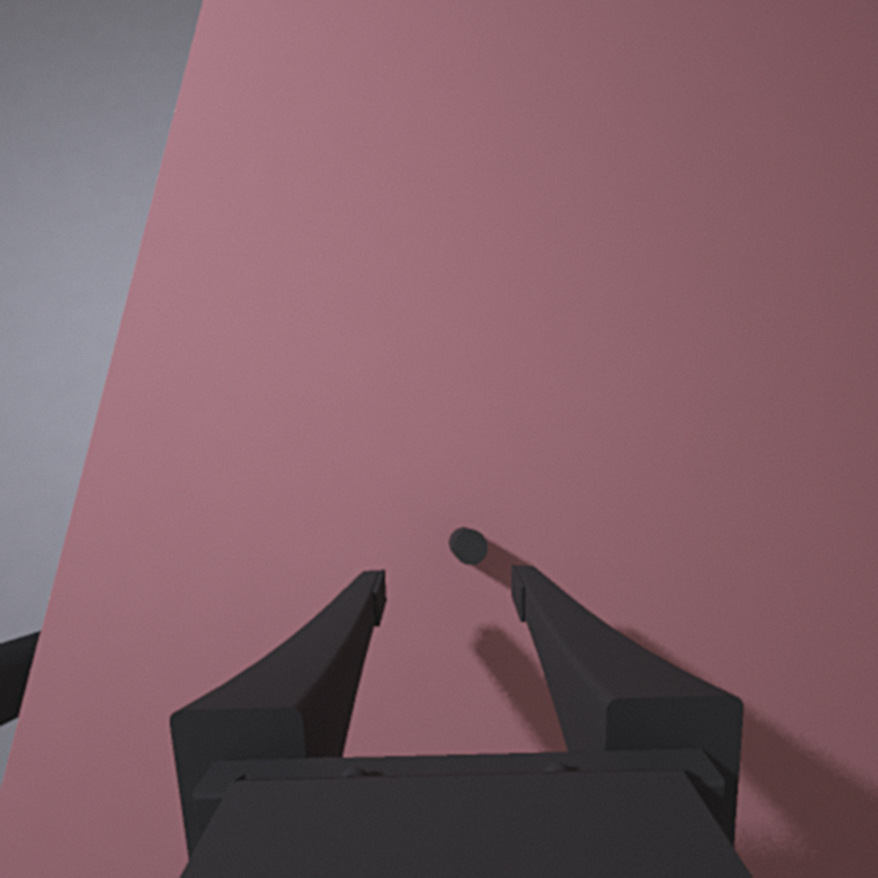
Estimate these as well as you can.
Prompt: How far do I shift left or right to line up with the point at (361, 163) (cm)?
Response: Left: 5.9 centimetres.

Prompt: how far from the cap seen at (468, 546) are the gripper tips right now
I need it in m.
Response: 0.025 metres.

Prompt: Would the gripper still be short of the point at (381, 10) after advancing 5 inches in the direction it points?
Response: Yes.

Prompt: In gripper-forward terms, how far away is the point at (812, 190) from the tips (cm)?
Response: 14.9 centimetres.

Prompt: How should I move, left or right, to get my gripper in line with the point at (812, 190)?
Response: Right.

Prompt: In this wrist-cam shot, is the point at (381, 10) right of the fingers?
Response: No.

